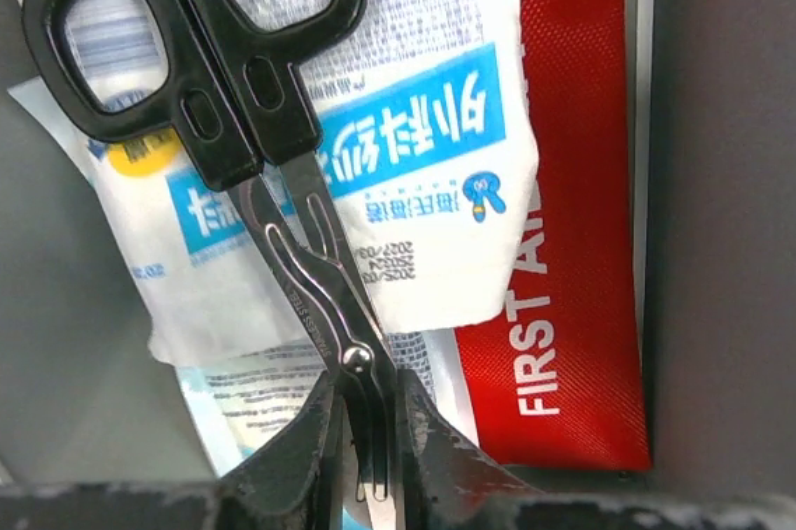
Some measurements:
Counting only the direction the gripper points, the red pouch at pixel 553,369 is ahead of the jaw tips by 1 centimetre.
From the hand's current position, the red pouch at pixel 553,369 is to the right.
